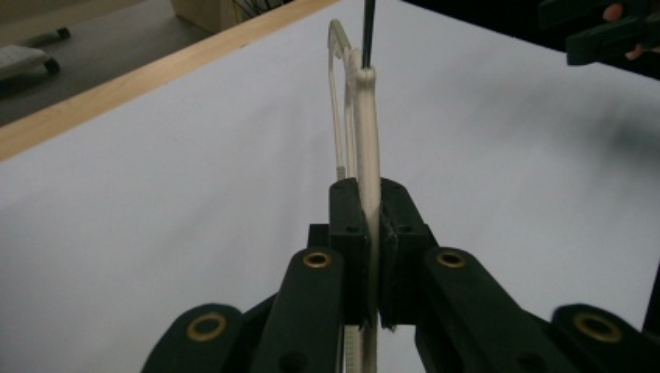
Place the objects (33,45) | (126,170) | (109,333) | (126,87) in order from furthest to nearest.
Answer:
(33,45) → (126,87) → (126,170) → (109,333)

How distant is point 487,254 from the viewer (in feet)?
0.848

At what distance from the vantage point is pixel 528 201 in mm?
292

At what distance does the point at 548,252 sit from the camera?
10.21 inches

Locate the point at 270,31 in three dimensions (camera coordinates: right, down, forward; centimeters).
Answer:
(-9.4, -24.2, 52.5)

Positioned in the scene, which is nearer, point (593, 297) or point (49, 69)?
point (593, 297)

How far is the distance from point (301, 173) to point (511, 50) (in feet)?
1.161

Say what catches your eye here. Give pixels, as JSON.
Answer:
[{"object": "cream bar", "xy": [369, 233]}]

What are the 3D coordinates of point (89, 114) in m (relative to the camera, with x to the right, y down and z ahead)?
(-0.286, -0.086, 0.398)

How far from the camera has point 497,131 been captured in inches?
13.81

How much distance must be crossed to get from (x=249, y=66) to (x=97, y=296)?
309 millimetres

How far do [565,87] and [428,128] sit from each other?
0.629 ft

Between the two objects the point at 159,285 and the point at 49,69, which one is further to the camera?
the point at 49,69

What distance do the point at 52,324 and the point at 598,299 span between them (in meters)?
0.377

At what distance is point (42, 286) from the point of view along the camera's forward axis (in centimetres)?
24.3

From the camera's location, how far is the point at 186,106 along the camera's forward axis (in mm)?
379

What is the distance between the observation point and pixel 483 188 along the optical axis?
30.1 cm

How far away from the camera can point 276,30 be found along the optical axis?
49.3cm
